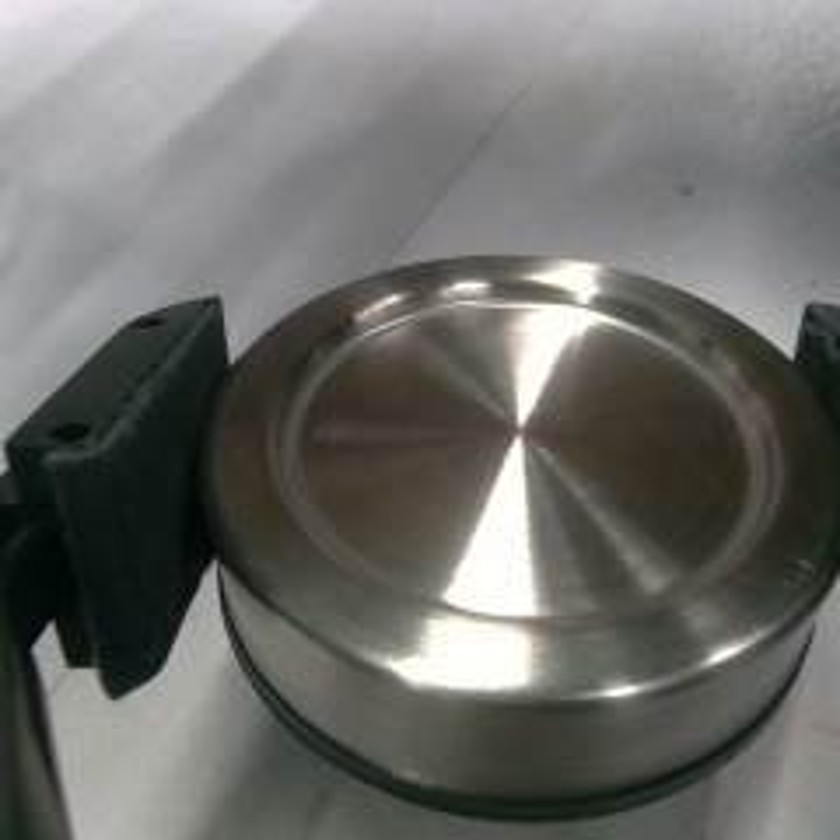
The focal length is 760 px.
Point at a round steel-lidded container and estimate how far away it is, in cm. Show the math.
Position in the image: (526, 463)
Endpoints: (218, 537), (838, 537)
Apparent span = 838 - 218 = 620 px
True span ~ 6.6 cm
Distance = focal length * true span / apparent span = 760 * 6.6 / 620 = 8.1 cm
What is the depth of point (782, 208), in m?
0.166
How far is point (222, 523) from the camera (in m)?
0.081
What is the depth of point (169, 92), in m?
0.184
